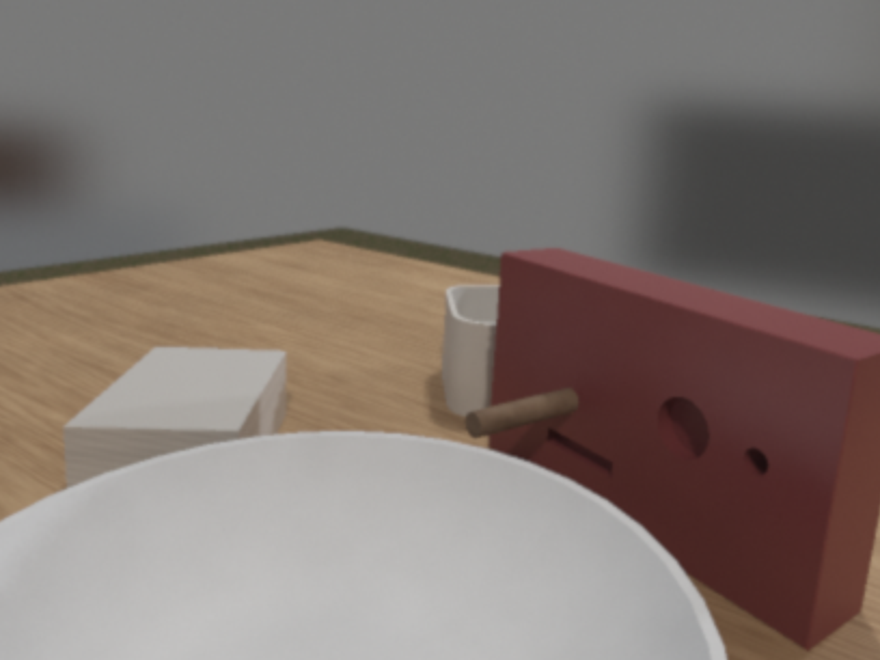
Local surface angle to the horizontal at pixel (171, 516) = 50°
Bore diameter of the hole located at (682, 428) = 20 mm
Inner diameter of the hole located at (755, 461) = 8 mm
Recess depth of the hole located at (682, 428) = 7 mm
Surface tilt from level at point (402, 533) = 38°
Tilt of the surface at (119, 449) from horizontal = 90°
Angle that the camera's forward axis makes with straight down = 73°
